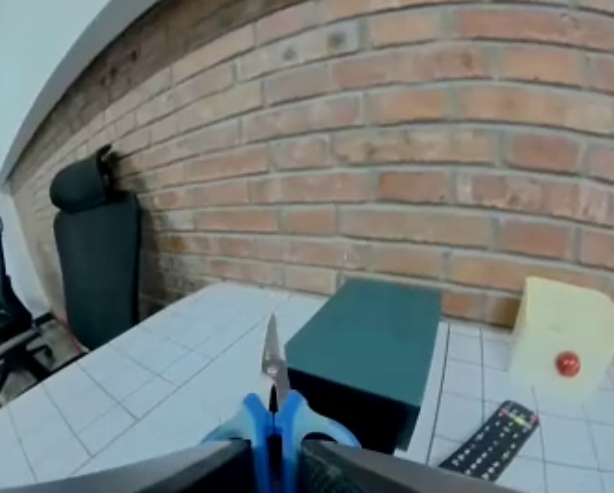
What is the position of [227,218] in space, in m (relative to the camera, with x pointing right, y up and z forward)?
(-0.172, 0.064, 0.600)

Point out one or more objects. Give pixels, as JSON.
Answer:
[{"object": "scissors", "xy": [270, 427]}]

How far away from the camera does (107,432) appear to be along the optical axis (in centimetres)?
22.1

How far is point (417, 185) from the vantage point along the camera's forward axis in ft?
1.348

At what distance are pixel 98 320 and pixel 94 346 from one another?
0.360ft

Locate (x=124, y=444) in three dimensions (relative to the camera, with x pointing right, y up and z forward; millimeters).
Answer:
(-195, -206, 210)

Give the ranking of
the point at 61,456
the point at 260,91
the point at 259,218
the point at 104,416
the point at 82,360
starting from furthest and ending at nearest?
1. the point at 259,218
2. the point at 260,91
3. the point at 82,360
4. the point at 104,416
5. the point at 61,456

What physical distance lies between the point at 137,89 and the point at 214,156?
338 millimetres

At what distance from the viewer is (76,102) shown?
798mm

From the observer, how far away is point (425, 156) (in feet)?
1.299

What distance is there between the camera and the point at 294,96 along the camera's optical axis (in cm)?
46.1

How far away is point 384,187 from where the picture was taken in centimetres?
43.4

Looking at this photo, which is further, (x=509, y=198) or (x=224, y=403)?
(x=509, y=198)

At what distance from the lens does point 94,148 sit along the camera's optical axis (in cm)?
80.2

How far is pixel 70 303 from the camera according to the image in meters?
0.770

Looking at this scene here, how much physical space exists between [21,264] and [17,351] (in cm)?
213.5

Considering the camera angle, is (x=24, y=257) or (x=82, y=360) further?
(x=24, y=257)

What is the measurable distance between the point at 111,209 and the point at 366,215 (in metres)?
0.672
